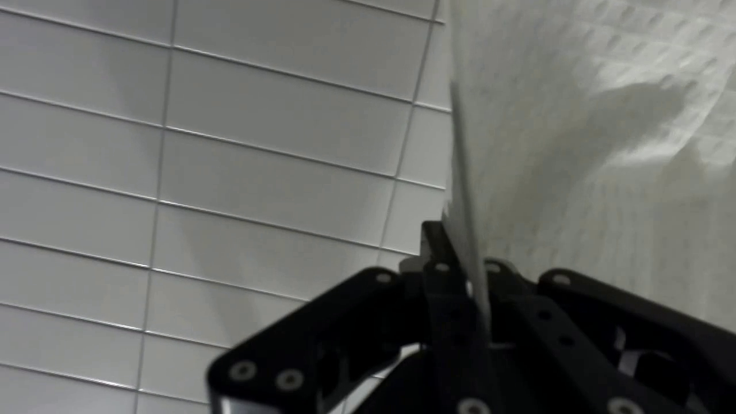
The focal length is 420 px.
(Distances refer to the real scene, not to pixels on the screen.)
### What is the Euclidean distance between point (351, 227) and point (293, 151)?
9.1 cm

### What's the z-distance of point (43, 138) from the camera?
39.6 cm

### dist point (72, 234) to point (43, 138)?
9.4 cm

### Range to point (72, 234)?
41.8 cm

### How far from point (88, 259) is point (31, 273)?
6.2 cm

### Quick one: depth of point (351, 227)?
41.4 cm

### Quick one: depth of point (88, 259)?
42.4 cm

